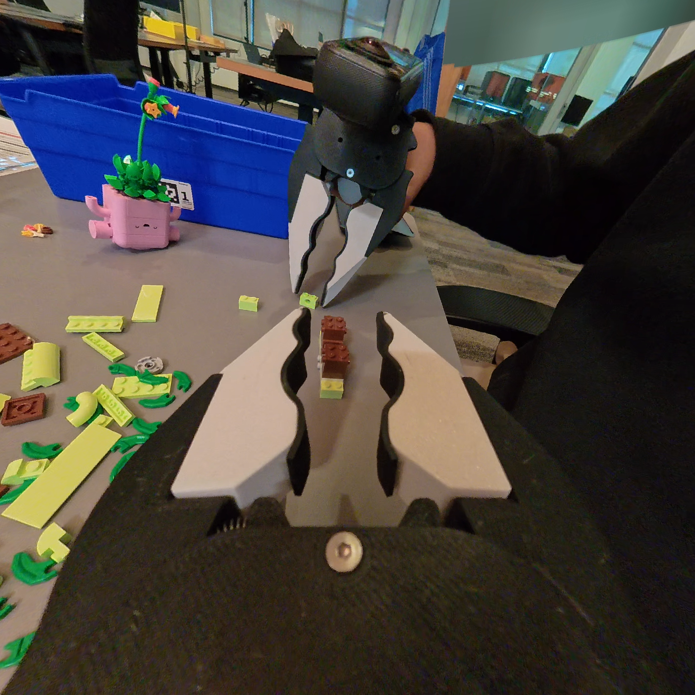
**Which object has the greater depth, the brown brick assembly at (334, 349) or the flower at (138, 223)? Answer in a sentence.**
I think the flower.

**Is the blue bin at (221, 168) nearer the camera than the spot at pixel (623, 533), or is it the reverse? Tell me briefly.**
Going with the spot at pixel (623, 533).

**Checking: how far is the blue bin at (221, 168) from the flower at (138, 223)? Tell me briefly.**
Somewhere around 4.2 inches.

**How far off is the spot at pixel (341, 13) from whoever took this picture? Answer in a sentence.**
Its depth is about 188.9 inches.

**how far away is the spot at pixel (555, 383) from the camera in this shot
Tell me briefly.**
8.2 inches, roughly.

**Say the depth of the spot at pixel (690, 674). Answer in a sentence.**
The spot at pixel (690, 674) sits about 4.7 inches away.

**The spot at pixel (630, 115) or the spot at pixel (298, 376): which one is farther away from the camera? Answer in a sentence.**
The spot at pixel (630, 115), it's more distant.

